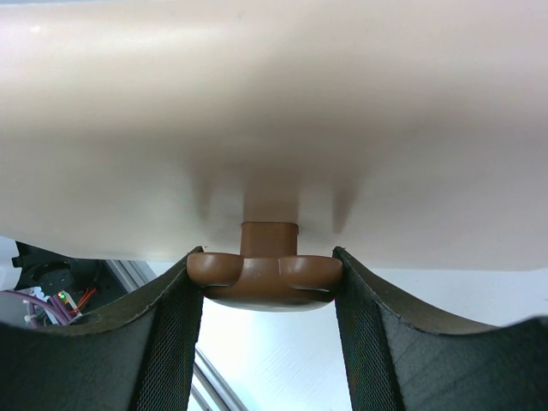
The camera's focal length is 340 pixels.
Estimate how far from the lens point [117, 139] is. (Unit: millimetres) 94
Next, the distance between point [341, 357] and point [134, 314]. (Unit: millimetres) 433
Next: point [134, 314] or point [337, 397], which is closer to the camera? point [134, 314]
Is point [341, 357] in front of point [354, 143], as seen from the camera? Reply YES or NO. NO.
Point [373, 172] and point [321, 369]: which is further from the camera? point [321, 369]
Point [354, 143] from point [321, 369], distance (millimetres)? 430
